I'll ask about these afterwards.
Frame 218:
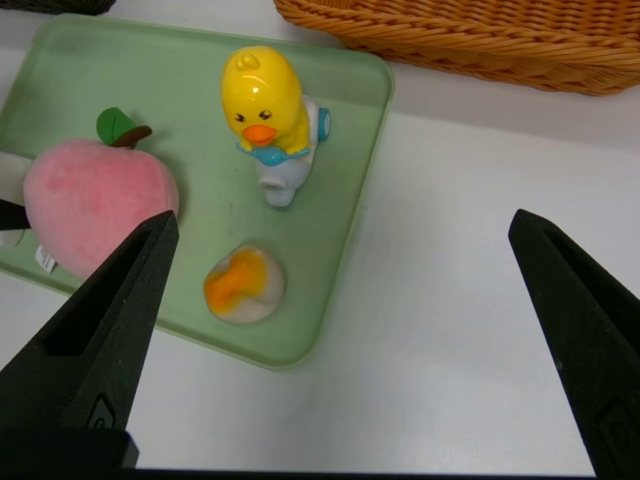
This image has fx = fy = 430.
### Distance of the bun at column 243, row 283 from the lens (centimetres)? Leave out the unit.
30.2

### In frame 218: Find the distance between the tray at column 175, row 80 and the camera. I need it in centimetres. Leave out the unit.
41.4

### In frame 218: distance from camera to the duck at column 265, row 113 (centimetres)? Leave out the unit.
26.6

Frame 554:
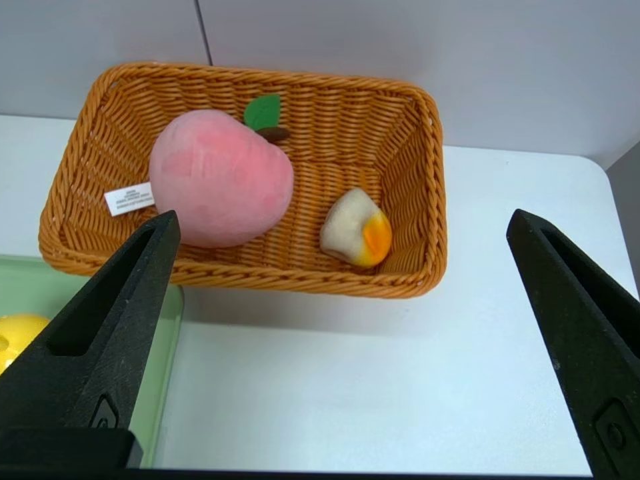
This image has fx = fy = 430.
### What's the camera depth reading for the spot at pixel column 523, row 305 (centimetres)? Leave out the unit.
39.6

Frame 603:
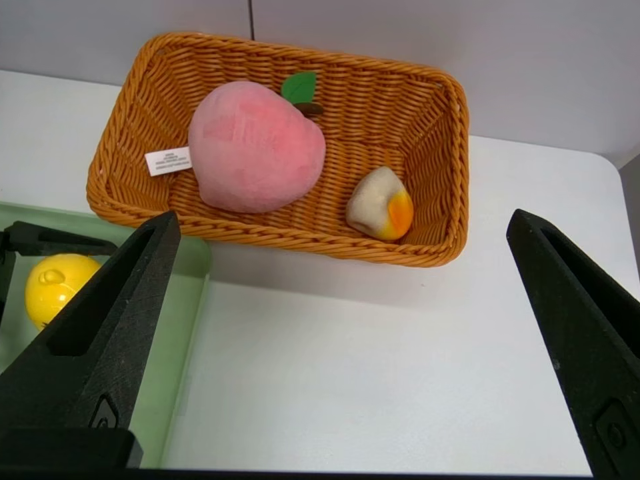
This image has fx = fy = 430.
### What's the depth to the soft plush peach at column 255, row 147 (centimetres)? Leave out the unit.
34.3

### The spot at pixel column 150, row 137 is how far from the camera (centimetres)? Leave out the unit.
39.2

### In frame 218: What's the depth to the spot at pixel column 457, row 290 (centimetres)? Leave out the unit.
32.3

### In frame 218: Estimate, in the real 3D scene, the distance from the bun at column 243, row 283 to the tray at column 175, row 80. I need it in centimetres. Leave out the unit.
23.4

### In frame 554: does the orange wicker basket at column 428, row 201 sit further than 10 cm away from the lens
yes

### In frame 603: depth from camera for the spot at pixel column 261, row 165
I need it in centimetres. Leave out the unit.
34.6

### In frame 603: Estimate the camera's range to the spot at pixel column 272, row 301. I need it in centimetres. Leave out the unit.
39.3

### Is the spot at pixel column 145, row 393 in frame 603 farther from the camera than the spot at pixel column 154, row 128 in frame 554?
no

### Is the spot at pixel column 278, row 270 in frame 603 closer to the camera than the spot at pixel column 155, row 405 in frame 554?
no

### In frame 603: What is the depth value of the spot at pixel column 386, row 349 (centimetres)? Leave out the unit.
38.3

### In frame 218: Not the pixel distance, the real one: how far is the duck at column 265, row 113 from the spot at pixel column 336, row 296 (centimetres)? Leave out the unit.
14.9

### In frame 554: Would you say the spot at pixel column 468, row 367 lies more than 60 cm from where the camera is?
no

